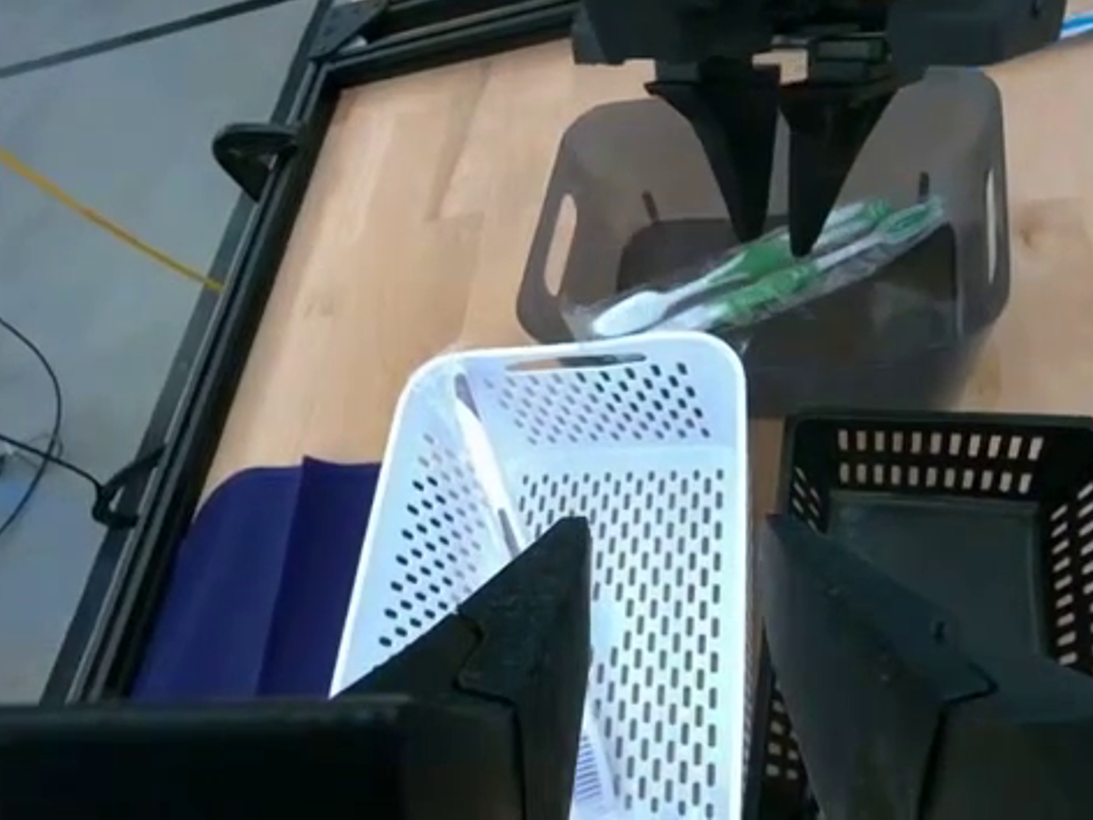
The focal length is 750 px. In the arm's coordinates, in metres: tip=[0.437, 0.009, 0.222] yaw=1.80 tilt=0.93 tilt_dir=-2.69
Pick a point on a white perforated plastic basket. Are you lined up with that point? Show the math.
White perforated plastic basket: at (411, 427)
Where the gripper would land if lowered vertically: (792, 742)
Error right in the image ≈ -0.137 m
Error up in the image ≈ 0.120 m
Image right, in the arm's axes = (cos(yaw), sin(yaw)) = (cos(1.80), sin(1.80)) = (-0.227, 0.974)
Image up, in the arm's axes = (-sin(yaw), cos(yaw)) = (-0.974, -0.227)
Move = error right * image right + error up * image up = -0.137 * (-0.227, 0.974) + 0.120 * (-0.974, -0.227) = (-0.086, -0.161) m
Target = tip + move = (0.437, 0.009) + (-0.086, -0.161) = (0.351, -0.152) m
Distance to move = sqrt((-0.086)^2 + (-0.161)^2) = 0.183 m
Lined up (within 0.02 m)? 0.183 >= 0.02, so no
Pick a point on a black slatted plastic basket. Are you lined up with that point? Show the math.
Black slatted plastic basket: at (1080, 520)
Where the gripper would land if lowered vertically: (792, 742)
Error right in the image ≈ 0.113 m
Error up in the image ≈ 0.064 m
Image right, in the arm's axes = (cos(yaw), sin(yaw)) = (cos(1.80), sin(1.80)) = (-0.227, 0.974)
Image up, in the arm's axes = (-sin(yaw), cos(yaw)) = (-0.974, -0.227)
Move = error right * image right + error up * image up = 0.113 * (-0.227, 0.974) + 0.064 * (-0.974, -0.227) = (-0.088, 0.096) m
Target = tip + move = (0.437, 0.009) + (-0.088, 0.096) = (0.349, 0.105) m
Distance to move = sqrt((-0.088)^2 + 0.096^2) = 0.130 m
Lined up (within 0.02 m)? 0.130 >= 0.02, so no
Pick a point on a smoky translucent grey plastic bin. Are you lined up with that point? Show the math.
Smoky translucent grey plastic bin: at (966, 195)
Where the gripper would land if lowered vertically: (792, 742)
Error right in the image ≈ 0.113 m
Error up in the image ≈ 0.223 m
Image right, in the arm's axes = (cos(yaw), sin(yaw)) = (cos(1.80), sin(1.80)) = (-0.227, 0.974)
Image up, in the arm's axes = (-sin(yaw), cos(yaw)) = (-0.974, -0.227)
Move = error right * image right + error up * image up = 0.113 * (-0.227, 0.974) + 0.223 * (-0.974, -0.227) = (-0.243, 0.059) m
Target = tip + move = (0.437, 0.009) + (-0.243, 0.059) = (0.194, 0.068) m
Distance to move = sqrt((-0.243)^2 + 0.059^2) = 0.250 m
Lined up (within 0.02 m)? 0.250 >= 0.02, so no
